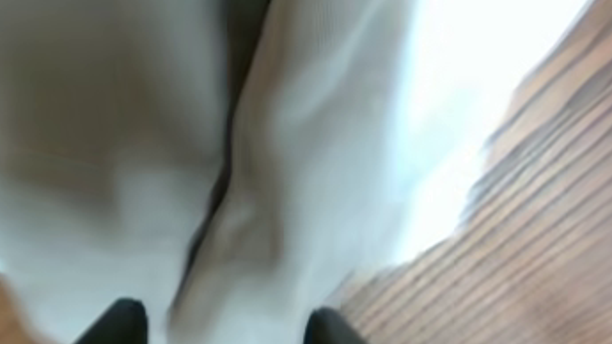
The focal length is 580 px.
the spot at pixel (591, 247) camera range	275 mm
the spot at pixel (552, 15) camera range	223 mm
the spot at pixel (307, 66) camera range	210 mm
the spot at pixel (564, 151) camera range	251 mm
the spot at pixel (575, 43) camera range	230 mm
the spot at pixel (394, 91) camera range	220 mm
